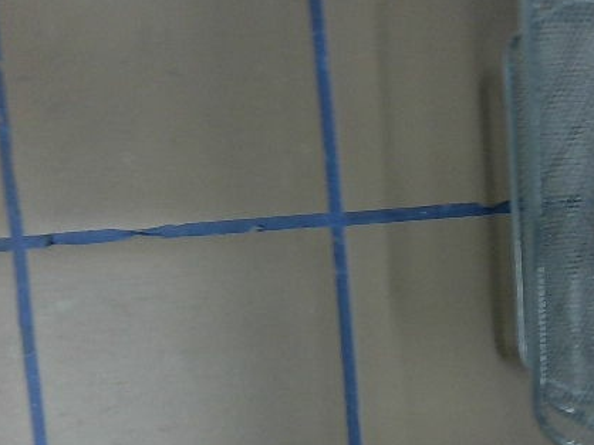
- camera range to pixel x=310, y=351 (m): 0.494
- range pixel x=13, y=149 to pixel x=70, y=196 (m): 0.054
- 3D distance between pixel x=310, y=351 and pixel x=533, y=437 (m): 0.181
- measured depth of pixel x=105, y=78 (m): 0.502
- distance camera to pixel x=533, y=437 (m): 0.476
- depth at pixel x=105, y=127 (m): 0.504
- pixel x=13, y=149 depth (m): 0.513
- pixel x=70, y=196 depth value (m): 0.510
